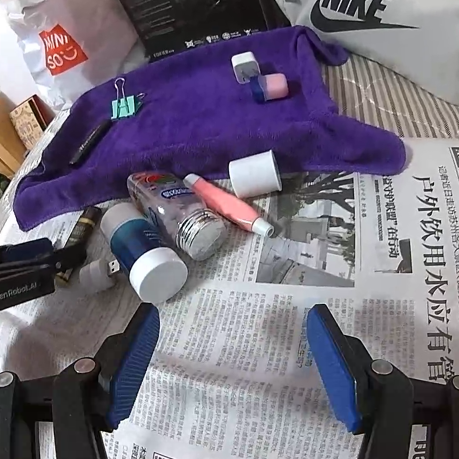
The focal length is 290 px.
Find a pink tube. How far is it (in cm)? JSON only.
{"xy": [227, 206], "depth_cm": 19.8}
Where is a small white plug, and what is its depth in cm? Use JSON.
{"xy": [100, 273], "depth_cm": 19.1}
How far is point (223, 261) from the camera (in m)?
0.191
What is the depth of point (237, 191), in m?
0.197
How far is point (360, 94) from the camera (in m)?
0.241
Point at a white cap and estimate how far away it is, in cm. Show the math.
Position in the image: (254, 174)
Edges: (230, 182), (277, 170)
Size in pixels = √((277 - 230)² + (182 - 170)²) = 49 px
Real size ≈ 3.3 cm
Depth = focal length × real size / size in pixels = 290 × 3.3 / 49 = 19.5 cm
